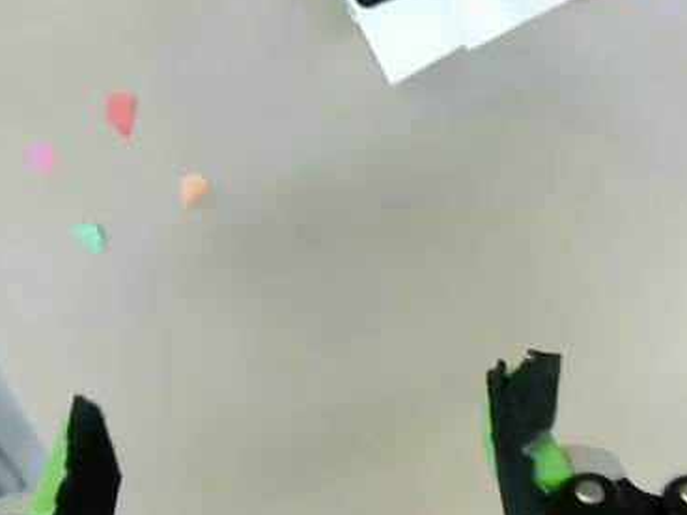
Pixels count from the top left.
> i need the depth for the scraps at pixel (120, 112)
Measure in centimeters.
37.4 cm
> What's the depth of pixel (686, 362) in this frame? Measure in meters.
0.358 m
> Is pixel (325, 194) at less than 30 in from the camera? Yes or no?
yes
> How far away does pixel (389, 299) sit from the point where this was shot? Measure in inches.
14.9 in
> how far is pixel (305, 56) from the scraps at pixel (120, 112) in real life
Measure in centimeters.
11.6 cm
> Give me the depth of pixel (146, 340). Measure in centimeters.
41.6 cm
